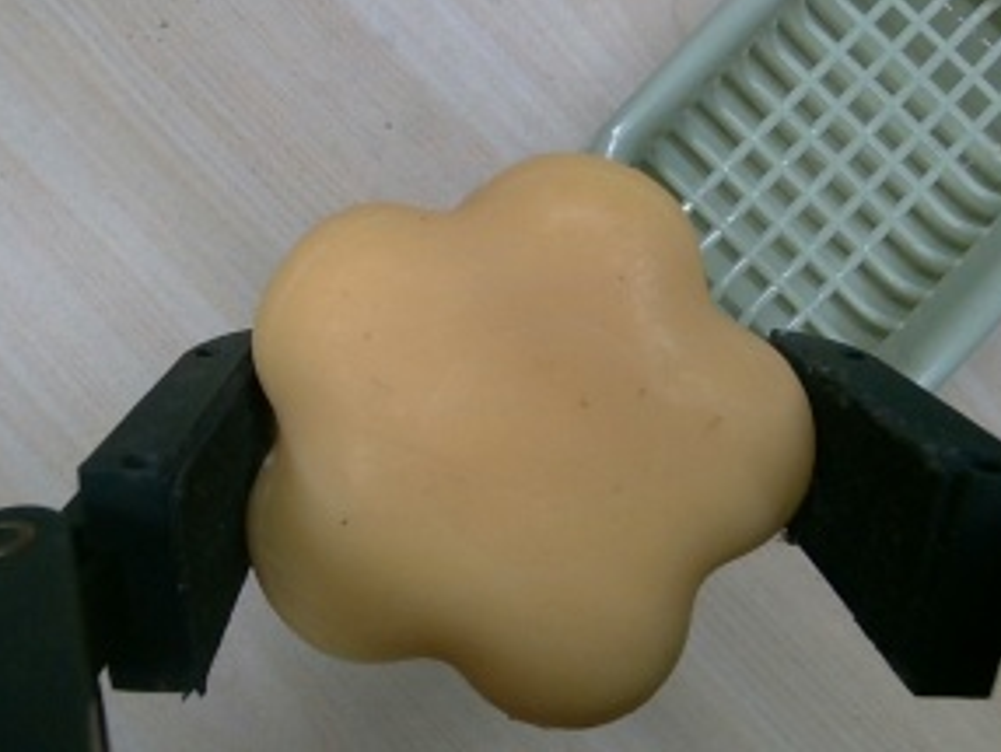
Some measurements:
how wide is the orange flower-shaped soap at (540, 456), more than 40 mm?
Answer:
Yes
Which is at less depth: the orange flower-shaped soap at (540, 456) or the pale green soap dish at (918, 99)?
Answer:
orange flower-shaped soap
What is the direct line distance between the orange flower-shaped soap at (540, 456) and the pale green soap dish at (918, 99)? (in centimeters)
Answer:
15.8
